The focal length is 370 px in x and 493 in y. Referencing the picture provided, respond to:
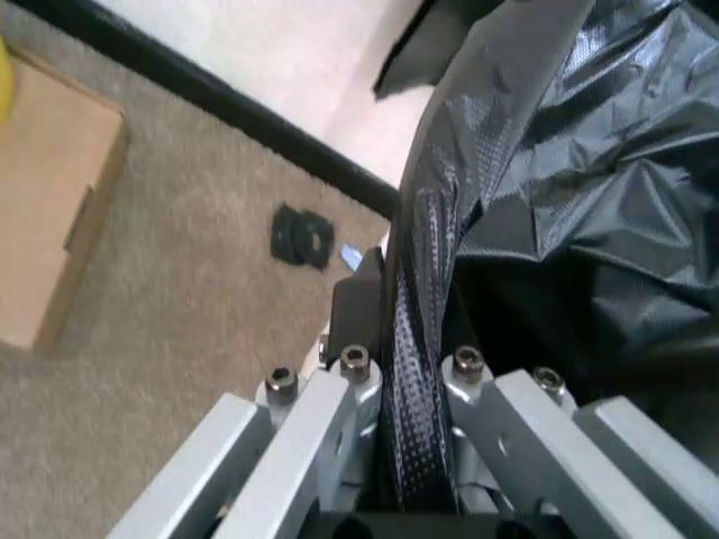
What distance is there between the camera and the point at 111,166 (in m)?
0.369

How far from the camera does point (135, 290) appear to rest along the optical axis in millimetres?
388

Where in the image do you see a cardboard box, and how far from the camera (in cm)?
(51, 201), 32.0 cm

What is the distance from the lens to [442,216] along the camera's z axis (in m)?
0.095

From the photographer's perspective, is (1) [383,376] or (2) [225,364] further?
(2) [225,364]

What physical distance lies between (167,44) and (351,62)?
0.680ft

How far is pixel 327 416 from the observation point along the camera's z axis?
7.2 cm

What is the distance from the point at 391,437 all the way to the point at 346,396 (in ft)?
0.054

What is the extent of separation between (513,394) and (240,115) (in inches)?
18.33

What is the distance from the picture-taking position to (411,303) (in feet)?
0.300

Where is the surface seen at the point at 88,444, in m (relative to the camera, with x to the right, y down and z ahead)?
(-0.256, 0.121, 0.339)

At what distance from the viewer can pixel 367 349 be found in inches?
3.73

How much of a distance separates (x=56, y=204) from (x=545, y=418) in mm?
403

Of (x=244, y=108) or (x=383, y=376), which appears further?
(x=244, y=108)

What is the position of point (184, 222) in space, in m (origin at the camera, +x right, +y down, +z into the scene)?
(-0.206, -0.045, 0.430)

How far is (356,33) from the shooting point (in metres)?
0.366

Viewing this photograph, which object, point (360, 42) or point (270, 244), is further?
point (270, 244)

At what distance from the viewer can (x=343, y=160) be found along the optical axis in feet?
1.663
